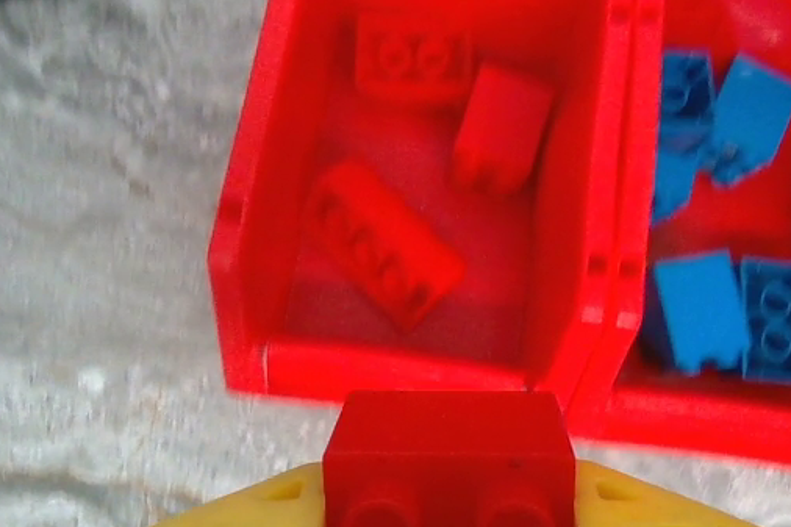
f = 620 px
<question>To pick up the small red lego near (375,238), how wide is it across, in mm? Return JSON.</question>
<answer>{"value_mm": 37}</answer>
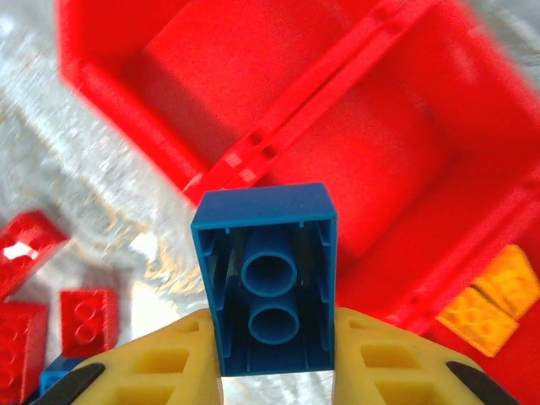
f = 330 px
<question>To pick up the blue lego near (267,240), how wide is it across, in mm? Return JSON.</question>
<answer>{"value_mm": 31}</answer>
